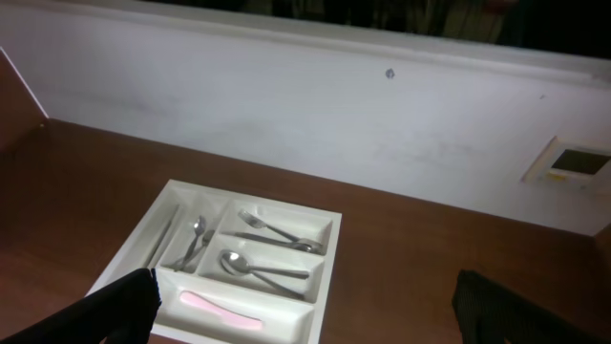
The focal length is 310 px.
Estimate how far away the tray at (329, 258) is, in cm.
63.6
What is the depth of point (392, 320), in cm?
60.1
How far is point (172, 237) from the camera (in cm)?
71.4
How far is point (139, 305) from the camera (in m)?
0.085
